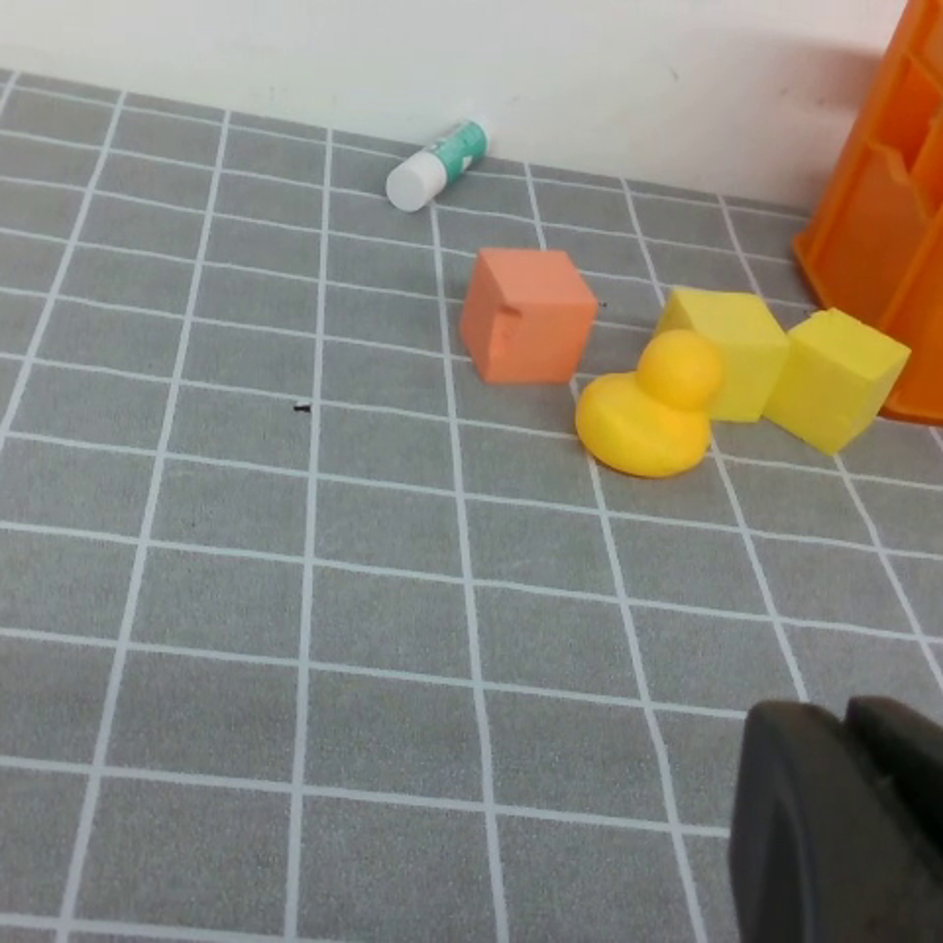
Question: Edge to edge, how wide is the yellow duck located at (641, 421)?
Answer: Approximately 5.4cm.

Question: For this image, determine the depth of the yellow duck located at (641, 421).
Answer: 42.1cm.

